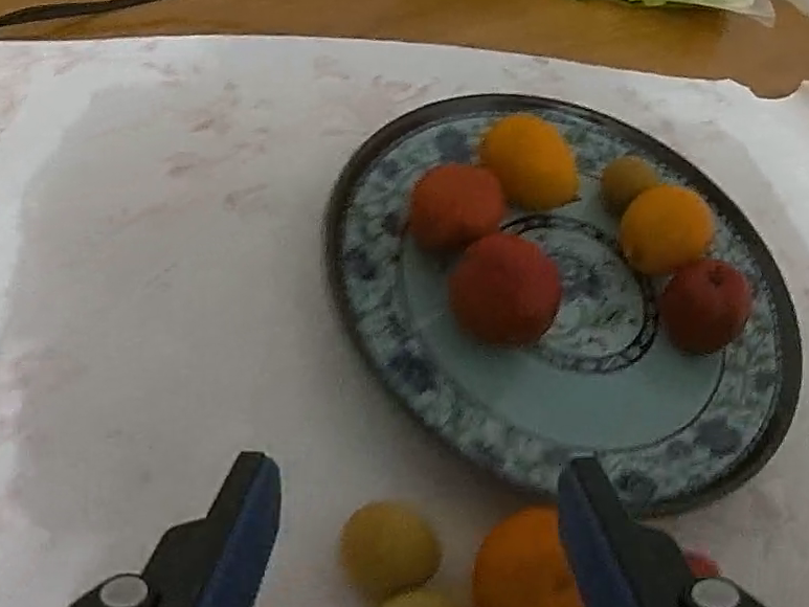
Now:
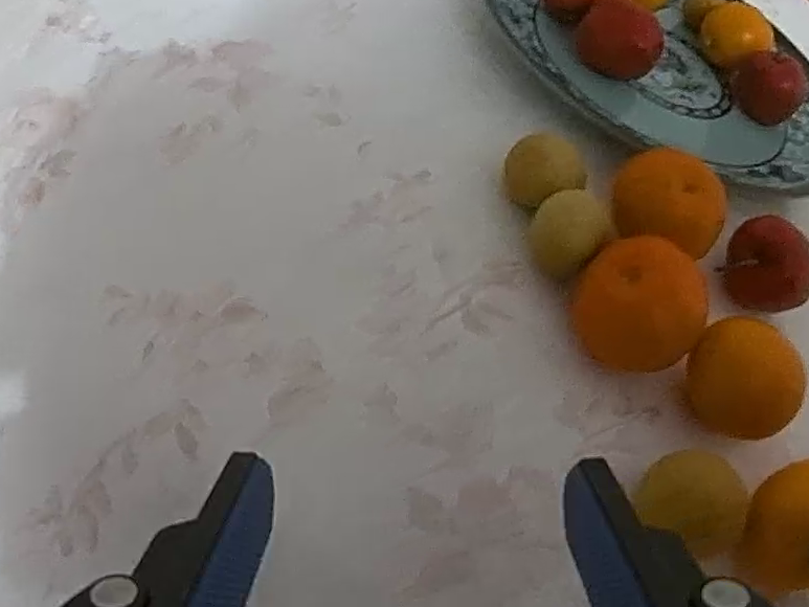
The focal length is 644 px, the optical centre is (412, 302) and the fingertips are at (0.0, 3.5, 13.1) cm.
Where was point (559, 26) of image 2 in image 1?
[430, 267]
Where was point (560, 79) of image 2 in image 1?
[424, 369]
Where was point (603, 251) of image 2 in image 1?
out of view
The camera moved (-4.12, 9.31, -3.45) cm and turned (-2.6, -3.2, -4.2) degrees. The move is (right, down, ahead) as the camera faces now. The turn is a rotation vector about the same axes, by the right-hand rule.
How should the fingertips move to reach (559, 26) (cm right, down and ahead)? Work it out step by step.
Same point in image 1: (430, 267)
Lens distortion: too large to triangulate
Depth by eye ≈ 24.6 cm
Right of the camera ≈ 6.1 cm
Down from the camera ≈ -11.5 cm
Offset = (right, down, depth) - fingertips = (6.1, -11.5, 24.6) - (0.0, 3.5, 13.1) = (6.1, -15.0, 11.5) cm
Between the fingers? no
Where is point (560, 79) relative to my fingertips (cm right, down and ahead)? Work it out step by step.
Same point in image 1: (424, 369)
Lens distortion: large, but it mostly cancels out here
Corrected for the turn = (424, 369) rotated by (2.6, 3.2, 4.2) degrees = (456, 342)
Parallax in y = 342 - 79 = 263 px
Pixels from centre = 342 - 302 = 40 px
Depth = (focal length × move down - pixels from centre × move ahead) / parallax = (644 × 9.31 - 40 × (-3.45)) / 263 = (5995.64 - (-138)) / 263 = 6133.64 / 263 = 23.3 cm
Right of the camera ≈ 5.7 cm
Down from the camera ≈ -8.6 cm
Offset = (right, down, depth) - fingertips = (5.7, -8.6, 23.3) - (0.0, 3.5, 13.1) = (5.7, -12.1, 10.2) cm
Between the fingers? no
